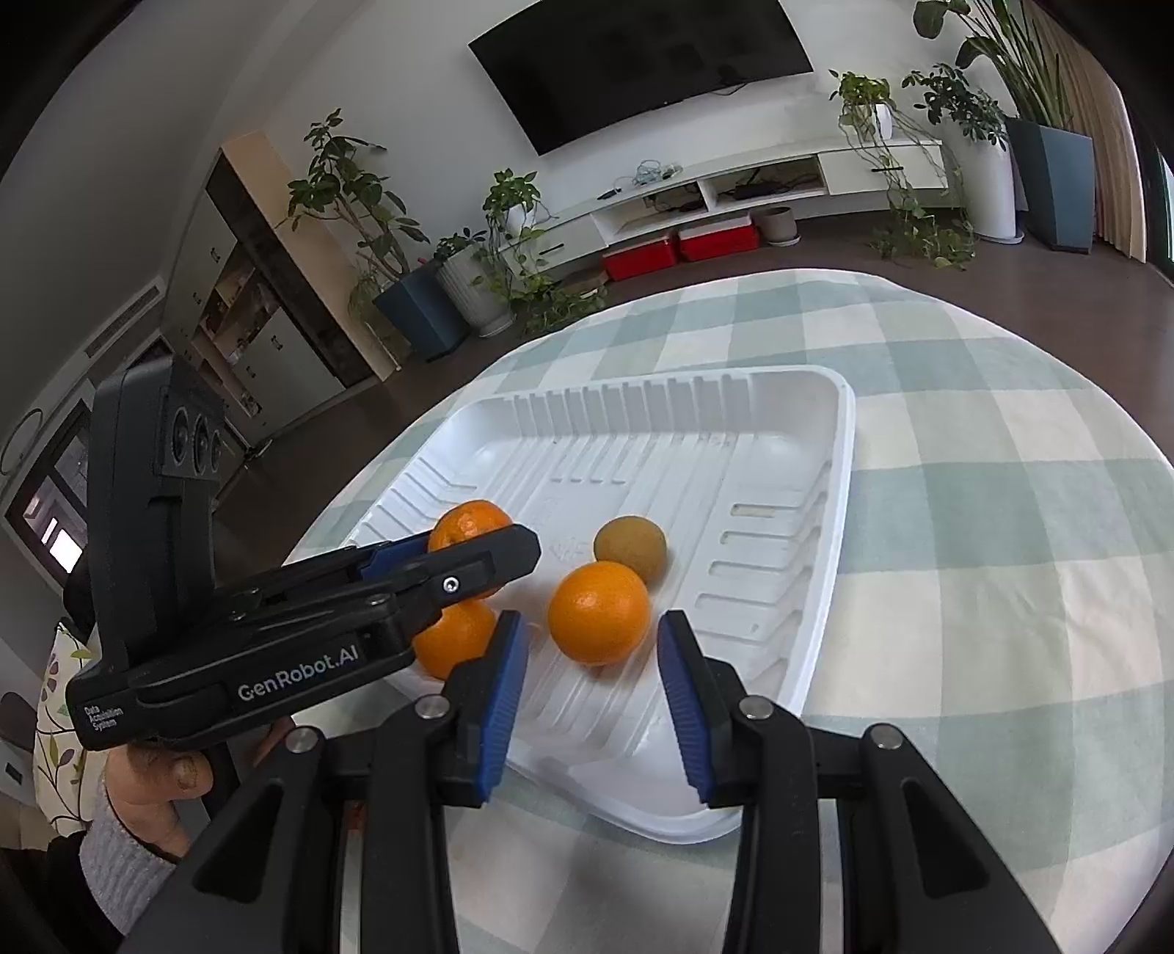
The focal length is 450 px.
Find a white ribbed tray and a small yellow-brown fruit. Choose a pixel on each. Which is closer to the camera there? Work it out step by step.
White ribbed tray: pixel (739, 461), depth ≈ 20.8 cm
Small yellow-brown fruit: pixel (633, 541), depth ≈ 17.2 cm
Compare the depths: 17.2 < 20.8
Closer to the camera: small yellow-brown fruit
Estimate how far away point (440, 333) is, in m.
2.331
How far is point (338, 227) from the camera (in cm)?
216.5
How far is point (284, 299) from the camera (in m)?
2.461
